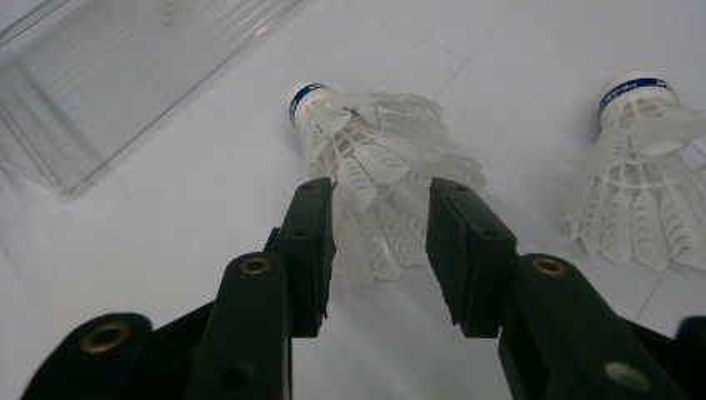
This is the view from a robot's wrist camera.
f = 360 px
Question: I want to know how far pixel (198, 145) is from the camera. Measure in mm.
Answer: It's about 200 mm away.

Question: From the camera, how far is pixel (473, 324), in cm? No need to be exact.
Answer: 8 cm.

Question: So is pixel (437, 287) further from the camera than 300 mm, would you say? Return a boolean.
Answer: false

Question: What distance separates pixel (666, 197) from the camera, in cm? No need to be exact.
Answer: I'd estimate 15 cm.

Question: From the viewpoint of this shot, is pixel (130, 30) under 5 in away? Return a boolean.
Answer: false

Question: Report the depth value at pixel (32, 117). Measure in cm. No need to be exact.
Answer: Around 23 cm.

